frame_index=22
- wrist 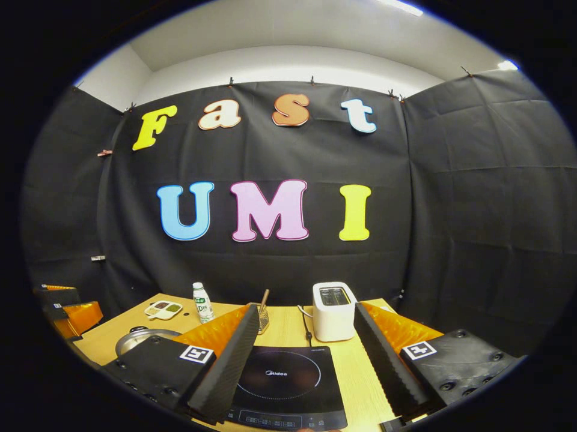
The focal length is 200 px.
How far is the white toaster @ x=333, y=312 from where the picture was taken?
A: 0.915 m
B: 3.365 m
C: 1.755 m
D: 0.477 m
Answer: D: 0.477 m
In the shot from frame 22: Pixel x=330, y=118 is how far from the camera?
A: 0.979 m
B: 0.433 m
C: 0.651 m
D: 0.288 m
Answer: A: 0.979 m
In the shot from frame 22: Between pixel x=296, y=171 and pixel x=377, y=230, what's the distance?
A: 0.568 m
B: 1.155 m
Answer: A: 0.568 m
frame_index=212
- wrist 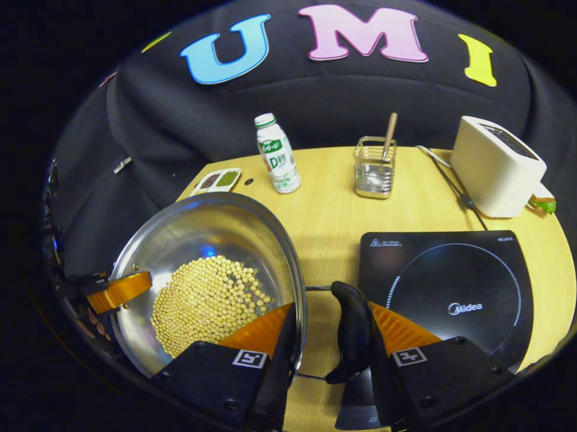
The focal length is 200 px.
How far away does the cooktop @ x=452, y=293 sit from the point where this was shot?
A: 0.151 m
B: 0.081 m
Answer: A: 0.151 m
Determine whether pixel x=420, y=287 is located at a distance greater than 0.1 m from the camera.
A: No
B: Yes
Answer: B: Yes
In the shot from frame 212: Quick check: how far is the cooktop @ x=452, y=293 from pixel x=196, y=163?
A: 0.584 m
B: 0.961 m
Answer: B: 0.961 m
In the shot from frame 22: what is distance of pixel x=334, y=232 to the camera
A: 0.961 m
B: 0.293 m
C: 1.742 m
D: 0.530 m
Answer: A: 0.961 m
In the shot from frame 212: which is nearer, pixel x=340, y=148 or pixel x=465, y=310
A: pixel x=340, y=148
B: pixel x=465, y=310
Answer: B: pixel x=465, y=310
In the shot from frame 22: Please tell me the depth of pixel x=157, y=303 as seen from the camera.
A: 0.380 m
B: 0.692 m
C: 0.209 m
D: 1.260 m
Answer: B: 0.692 m
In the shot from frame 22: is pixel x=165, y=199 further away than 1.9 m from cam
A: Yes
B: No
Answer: B: No
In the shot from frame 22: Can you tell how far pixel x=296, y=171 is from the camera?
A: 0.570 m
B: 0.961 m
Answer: B: 0.961 m
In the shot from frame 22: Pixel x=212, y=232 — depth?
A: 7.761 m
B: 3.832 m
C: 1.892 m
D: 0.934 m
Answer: D: 0.934 m
